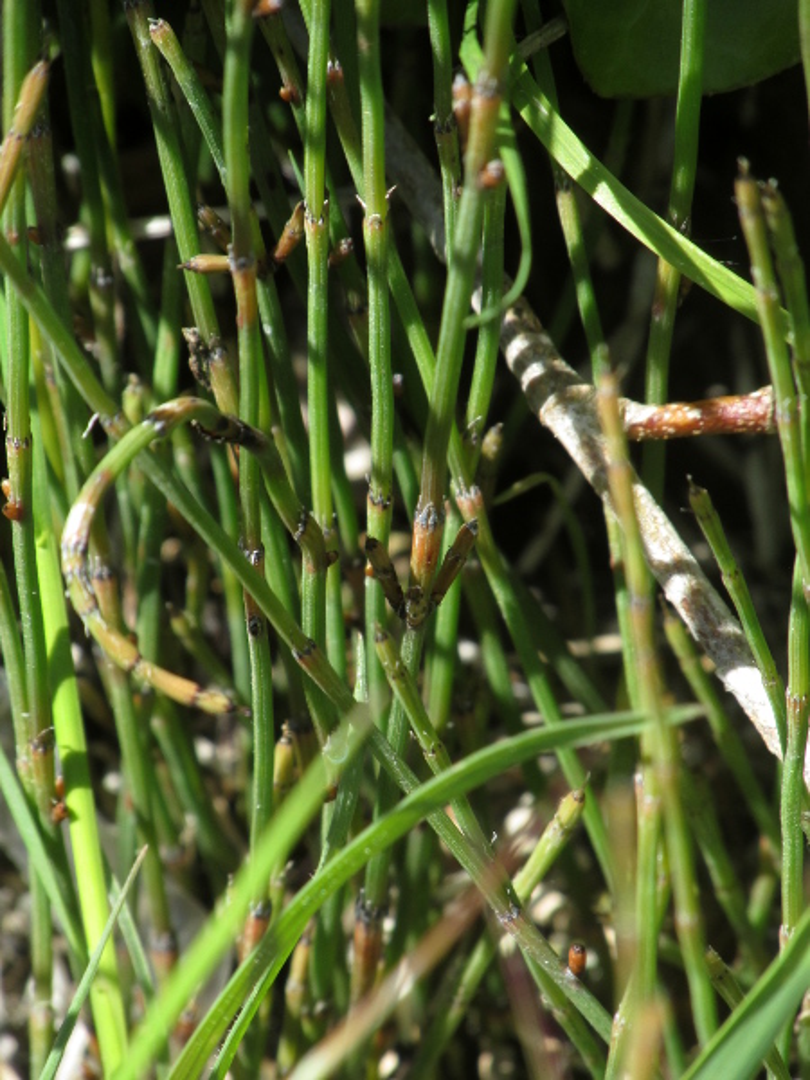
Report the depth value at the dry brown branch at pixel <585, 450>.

8.8 inches, roughly.

